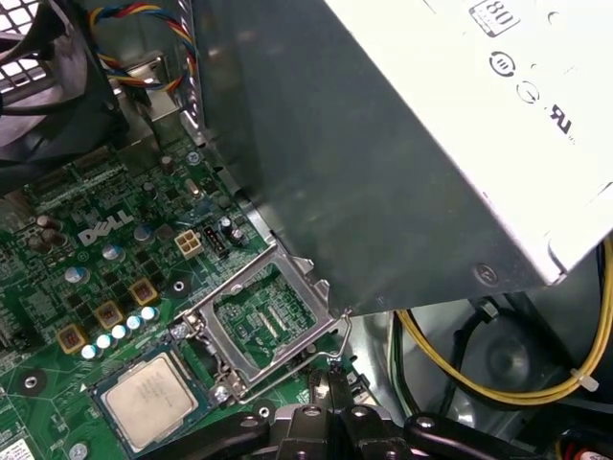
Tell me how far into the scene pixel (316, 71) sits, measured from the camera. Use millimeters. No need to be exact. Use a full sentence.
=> Pixel (316, 71) is at a depth of 94 mm.
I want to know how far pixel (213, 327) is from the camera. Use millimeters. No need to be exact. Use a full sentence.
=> Along the camera's viewing axis, pixel (213, 327) is 186 mm out.
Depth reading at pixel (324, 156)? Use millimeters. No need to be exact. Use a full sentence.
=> The camera is separated from pixel (324, 156) by 116 mm.
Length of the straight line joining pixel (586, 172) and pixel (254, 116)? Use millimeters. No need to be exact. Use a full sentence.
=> The actual distance between pixel (586, 172) and pixel (254, 116) is close to 108 mm.
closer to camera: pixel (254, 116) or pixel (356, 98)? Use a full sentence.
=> In this photo, of pixel (254, 116) and pixel (356, 98), the one closer to the camera is pixel (356, 98).
